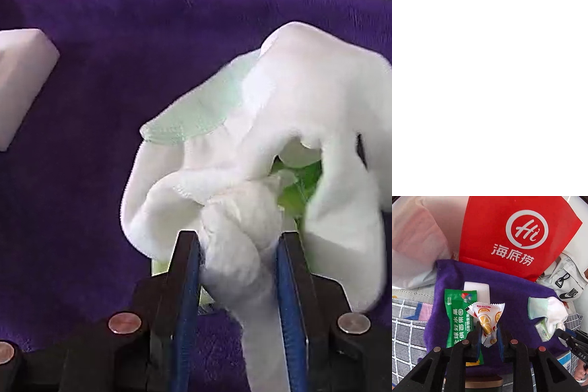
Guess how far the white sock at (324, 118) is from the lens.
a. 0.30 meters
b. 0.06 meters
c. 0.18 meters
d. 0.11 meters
d. 0.11 meters
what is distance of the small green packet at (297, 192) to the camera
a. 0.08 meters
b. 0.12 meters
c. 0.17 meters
b. 0.12 meters
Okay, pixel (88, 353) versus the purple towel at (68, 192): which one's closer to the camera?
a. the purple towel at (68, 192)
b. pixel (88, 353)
b. pixel (88, 353)
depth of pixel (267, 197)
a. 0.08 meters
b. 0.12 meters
b. 0.12 meters
